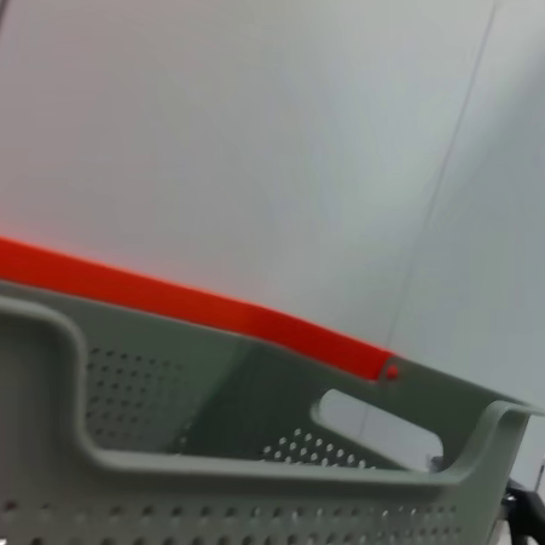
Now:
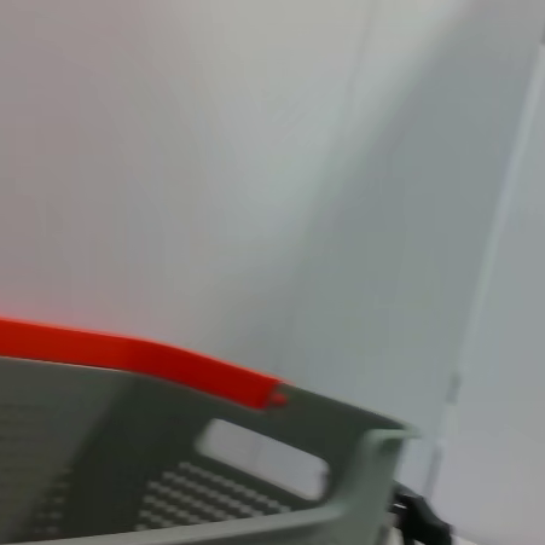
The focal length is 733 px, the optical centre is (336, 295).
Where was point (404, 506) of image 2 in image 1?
[514, 499]
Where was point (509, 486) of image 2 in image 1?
out of view
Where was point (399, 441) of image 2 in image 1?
[522, 416]
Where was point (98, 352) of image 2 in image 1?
[223, 315]
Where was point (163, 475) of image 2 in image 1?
[279, 440]
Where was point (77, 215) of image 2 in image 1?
[212, 181]
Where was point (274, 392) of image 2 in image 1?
[392, 365]
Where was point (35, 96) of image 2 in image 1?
[181, 62]
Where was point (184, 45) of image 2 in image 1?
[322, 19]
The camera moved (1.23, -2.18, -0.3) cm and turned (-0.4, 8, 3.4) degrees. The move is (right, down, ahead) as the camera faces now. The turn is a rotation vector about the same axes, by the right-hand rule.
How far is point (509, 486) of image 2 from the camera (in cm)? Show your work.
In image 1: out of view, so can't triangulate
Estimated depth ~ 93.4 cm
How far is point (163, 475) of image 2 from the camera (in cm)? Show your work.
In image 1: (279, 440)
Lens distortion: small
Without the rotation = (279, 440) rotated by (0.4, -8, -3.4) degrees = (183, 444)
Parallax in y = 444 - 475 = -31 px
Pixels from centre = 444 - 295 = 149 px
Depth = (focal length * move down - pixels from centre * move ahead) / parallax = (733 * (-2.18) - 149 * (-0.3)) / (-31) = (-1597.94 - (-44.7)) / (-31) = -1553.24 / (-31) = 50.1 cm
